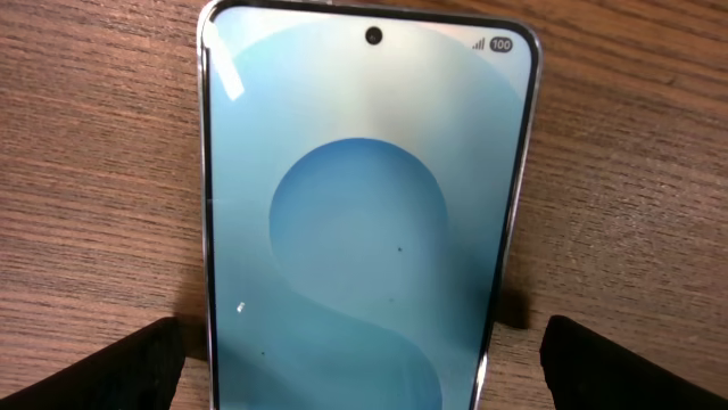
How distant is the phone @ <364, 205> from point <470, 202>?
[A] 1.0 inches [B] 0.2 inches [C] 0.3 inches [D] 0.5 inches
A
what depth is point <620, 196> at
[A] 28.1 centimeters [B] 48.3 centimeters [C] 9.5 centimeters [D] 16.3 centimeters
C
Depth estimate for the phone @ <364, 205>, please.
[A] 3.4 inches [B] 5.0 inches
A
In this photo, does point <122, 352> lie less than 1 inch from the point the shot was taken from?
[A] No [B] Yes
A
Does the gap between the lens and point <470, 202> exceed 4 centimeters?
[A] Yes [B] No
A
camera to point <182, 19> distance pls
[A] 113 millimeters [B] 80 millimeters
B
